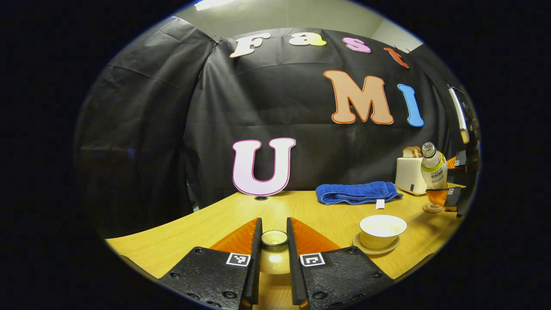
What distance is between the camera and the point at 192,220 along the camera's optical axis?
296mm

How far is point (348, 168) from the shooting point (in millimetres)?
591

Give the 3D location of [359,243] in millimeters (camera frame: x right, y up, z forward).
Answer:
(151, -180, 168)

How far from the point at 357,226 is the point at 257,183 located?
1.563 ft

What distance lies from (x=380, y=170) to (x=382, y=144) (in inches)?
5.60

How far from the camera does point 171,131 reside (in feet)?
1.88

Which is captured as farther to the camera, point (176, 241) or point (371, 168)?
point (371, 168)

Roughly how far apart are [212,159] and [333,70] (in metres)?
0.80

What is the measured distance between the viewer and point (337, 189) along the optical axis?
0.53m

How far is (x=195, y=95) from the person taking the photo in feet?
2.09

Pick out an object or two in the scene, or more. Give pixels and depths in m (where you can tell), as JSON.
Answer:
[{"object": "open white teacup", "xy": [382, 225]}, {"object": "blue towel", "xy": [357, 192], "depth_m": 0.465}, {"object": "wooden table", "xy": [207, 223], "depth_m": 0.292}]

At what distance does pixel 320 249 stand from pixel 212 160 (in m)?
0.67

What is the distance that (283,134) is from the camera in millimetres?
646

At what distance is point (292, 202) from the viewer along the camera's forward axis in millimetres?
503

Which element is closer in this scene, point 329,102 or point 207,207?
point 207,207

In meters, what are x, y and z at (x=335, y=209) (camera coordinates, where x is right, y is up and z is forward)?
(0.195, -0.199, 0.398)

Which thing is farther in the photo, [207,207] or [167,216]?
[167,216]

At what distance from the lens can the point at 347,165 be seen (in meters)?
0.59
